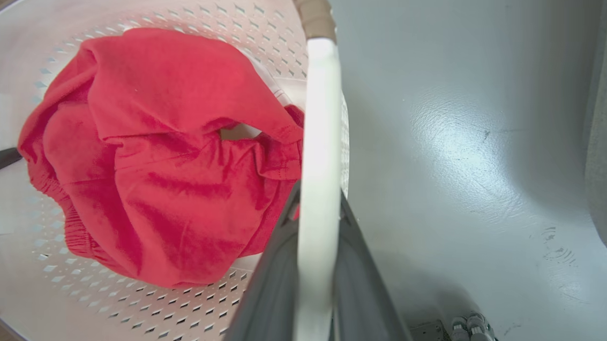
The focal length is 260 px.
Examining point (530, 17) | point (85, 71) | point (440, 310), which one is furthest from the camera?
point (440, 310)

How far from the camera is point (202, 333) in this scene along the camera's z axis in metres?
0.200

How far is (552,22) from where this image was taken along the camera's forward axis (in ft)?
0.922

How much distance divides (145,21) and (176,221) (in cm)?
14.2

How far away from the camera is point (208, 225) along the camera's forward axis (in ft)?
0.587

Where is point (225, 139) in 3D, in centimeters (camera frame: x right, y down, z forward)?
(-5.6, -2.3, 19.2)

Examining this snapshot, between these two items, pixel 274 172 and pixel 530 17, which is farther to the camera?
pixel 530 17

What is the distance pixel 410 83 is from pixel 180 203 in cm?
31.7

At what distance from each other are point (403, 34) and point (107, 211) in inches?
14.77

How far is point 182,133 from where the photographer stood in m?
0.169

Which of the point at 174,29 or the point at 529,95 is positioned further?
the point at 529,95

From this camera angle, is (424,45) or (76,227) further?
(424,45)

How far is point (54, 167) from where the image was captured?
0.171 meters

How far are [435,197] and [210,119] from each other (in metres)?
0.309

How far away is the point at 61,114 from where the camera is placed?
171 mm

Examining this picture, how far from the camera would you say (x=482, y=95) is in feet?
1.045

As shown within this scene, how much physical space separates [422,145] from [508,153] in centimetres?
9.9

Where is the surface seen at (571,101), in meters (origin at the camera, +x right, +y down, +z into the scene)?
(0.308, -0.078, 0.284)

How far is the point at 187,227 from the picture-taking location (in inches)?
6.96

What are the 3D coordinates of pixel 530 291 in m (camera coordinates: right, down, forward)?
(0.286, 0.153, 0.322)

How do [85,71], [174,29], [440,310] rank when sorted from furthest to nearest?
[440,310], [174,29], [85,71]

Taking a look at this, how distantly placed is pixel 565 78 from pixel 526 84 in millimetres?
38

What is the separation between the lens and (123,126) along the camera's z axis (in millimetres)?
158
